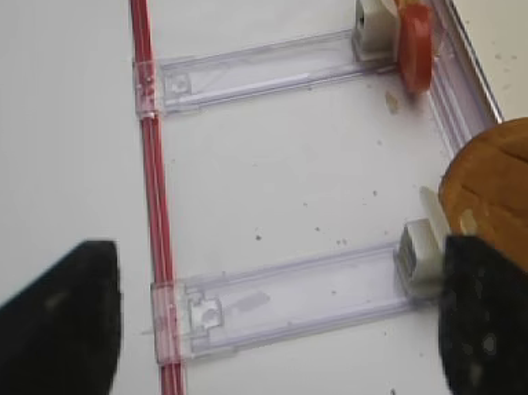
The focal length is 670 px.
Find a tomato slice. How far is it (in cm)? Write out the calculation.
Pixel: (414, 36)
Edges: (415, 4), (415, 94)
Size in pixels = 94 − 4 = 90 px
True size ≈ 4.6 cm
Depth = focal length × true size / size in pixels = 670 × 4.6 / 90 = 34.2 cm
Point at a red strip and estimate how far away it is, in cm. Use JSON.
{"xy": [156, 191], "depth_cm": 36.5}
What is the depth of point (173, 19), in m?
0.427
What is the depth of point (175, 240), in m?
0.349
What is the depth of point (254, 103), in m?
0.390
